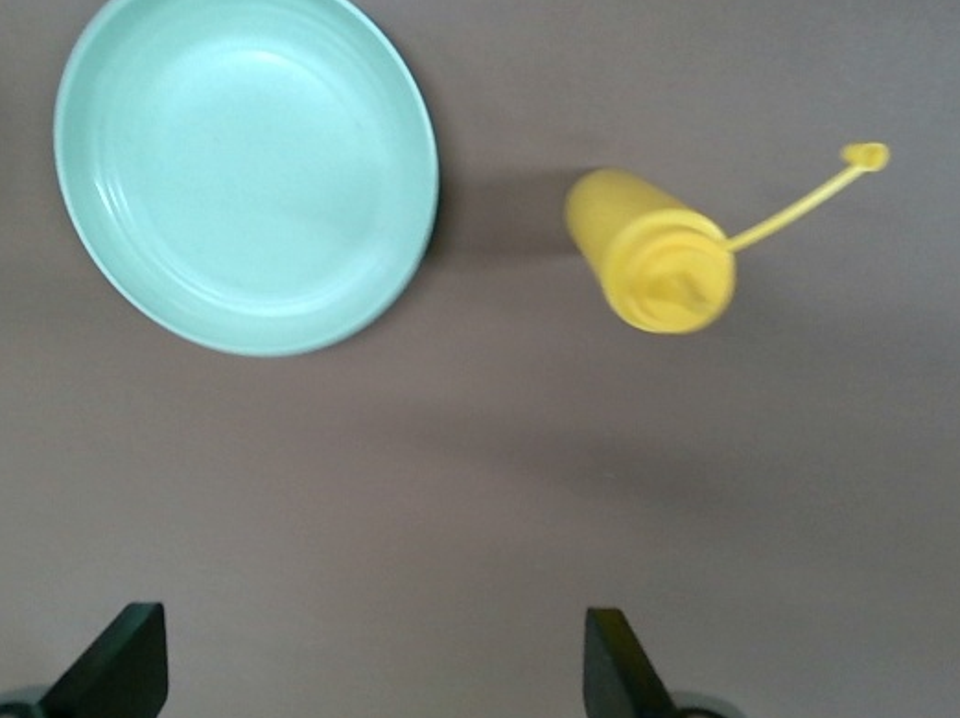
1. Should someone behind the camera, looking the same way, grab the mint green plate at <244, 135> with their right or left hand if they want to reach across their body?
right
2. Once the photo is flipped top to bottom, which side of the frame holds the yellow squeeze bottle at <660, 258>, left or right?
right
